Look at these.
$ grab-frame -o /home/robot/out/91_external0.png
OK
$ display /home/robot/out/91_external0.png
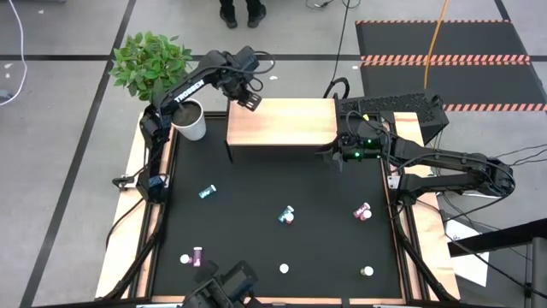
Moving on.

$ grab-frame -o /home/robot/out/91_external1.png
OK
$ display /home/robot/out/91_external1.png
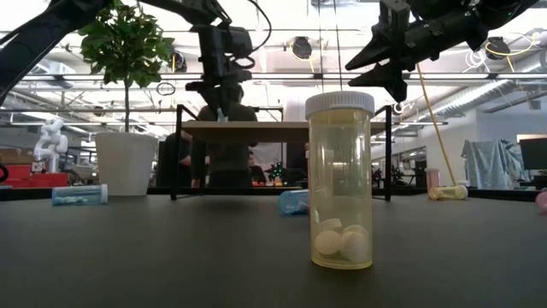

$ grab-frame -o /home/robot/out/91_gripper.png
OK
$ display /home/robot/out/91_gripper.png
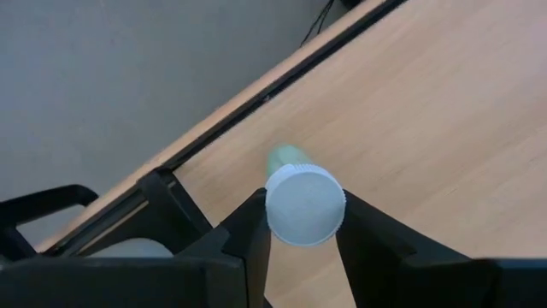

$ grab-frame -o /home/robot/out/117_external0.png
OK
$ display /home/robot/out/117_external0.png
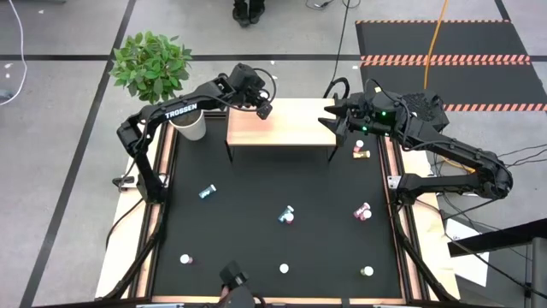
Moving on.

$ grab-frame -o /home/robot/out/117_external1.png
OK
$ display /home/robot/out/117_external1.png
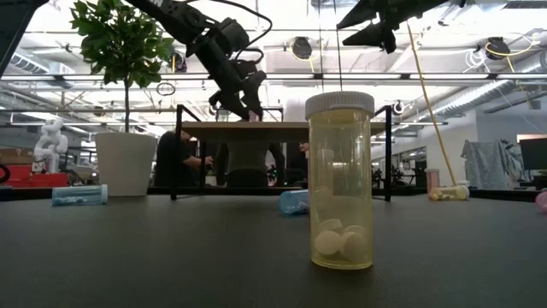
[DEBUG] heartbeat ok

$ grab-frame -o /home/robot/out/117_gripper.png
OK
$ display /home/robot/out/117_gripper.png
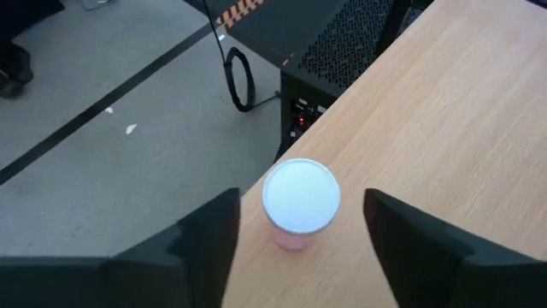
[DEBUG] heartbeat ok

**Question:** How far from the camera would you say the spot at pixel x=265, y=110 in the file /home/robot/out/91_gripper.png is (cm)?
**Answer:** 14.7

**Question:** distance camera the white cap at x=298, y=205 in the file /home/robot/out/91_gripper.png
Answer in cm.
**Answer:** 8.5

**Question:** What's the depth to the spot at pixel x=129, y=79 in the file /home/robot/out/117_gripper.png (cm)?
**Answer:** 146.1

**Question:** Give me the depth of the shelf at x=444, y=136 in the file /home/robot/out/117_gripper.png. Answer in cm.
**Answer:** 17.5

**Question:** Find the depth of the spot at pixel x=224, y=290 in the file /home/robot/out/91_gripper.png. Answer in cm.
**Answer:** 4.8

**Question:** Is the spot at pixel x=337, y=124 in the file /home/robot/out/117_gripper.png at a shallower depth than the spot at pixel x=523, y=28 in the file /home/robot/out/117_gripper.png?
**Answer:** Yes

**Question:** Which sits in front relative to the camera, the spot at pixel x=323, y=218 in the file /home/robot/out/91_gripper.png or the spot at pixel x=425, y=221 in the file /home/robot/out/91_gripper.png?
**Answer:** spot at pixel x=323, y=218 in the file /home/robot/out/91_gripper.png

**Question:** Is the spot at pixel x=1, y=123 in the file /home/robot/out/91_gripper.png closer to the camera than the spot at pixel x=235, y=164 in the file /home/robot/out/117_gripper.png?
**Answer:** Yes

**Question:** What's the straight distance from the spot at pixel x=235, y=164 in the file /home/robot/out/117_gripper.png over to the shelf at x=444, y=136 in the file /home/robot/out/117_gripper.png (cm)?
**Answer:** 110.6

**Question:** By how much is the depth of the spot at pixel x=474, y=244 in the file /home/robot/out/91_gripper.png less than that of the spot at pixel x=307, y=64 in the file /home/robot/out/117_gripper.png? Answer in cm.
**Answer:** 59.6

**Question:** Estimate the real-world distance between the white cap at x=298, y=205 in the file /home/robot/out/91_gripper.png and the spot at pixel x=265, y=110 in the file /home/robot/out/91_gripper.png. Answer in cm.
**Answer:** 7.5

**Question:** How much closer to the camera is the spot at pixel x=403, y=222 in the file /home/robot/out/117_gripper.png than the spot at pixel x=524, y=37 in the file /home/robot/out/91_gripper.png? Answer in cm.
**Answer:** 6.3

